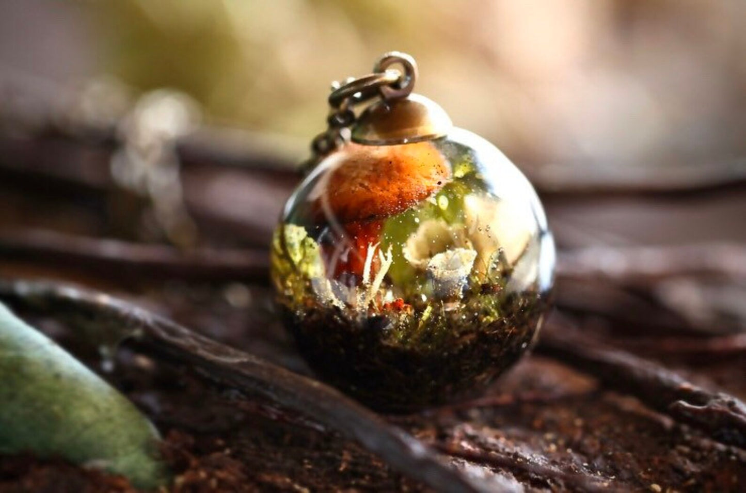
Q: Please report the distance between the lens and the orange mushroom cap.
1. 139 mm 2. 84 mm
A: 2. 84 mm
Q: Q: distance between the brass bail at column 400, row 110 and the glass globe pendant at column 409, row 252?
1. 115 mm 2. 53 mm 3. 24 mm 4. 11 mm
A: 4. 11 mm
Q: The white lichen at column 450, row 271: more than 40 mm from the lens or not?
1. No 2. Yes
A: 2. Yes
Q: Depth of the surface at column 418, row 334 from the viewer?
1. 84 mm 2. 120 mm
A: 1. 84 mm
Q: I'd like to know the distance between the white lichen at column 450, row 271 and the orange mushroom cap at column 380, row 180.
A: 8 mm
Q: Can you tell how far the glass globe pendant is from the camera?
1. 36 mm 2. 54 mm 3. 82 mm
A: 3. 82 mm
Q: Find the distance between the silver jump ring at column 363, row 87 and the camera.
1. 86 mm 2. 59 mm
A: 1. 86 mm
